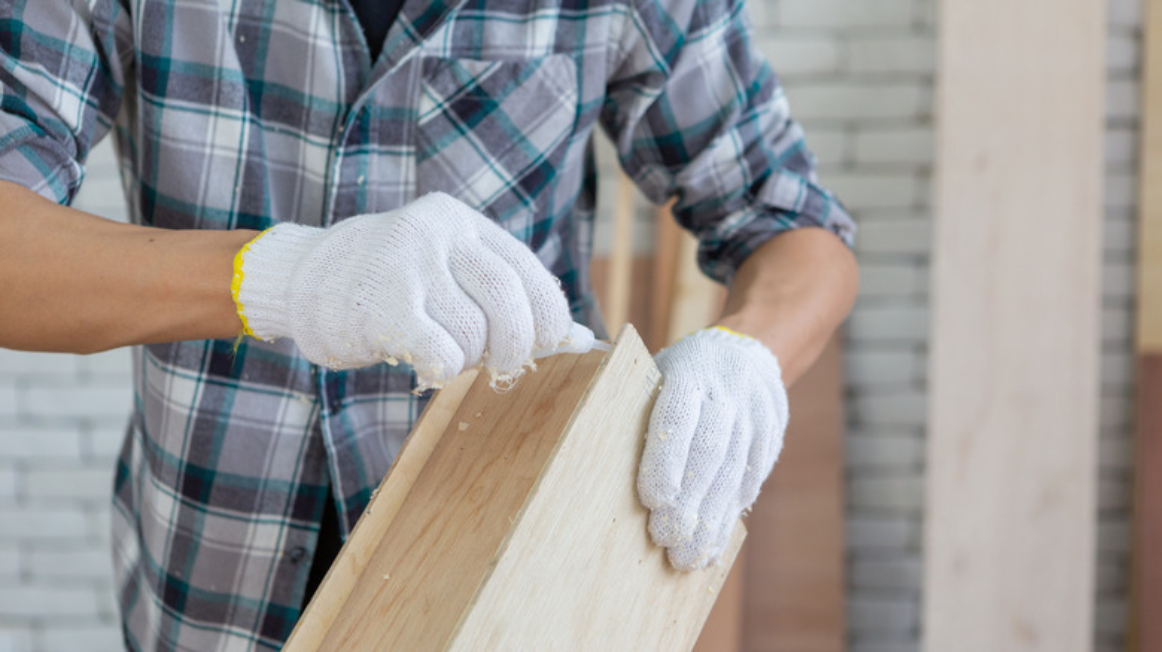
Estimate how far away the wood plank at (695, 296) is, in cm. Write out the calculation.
Opposite edges: (687, 234), (670, 345)
Physical size ≈ 21.8 cm
Size in pixels = sqrt((687 - 670)^2 + (345 - 234)^2) = 112 px
Focal length ≈ 960 px
Depth = focal length * physical size / size in pixels = 960 * 21.8 / 112 = 186.9 cm
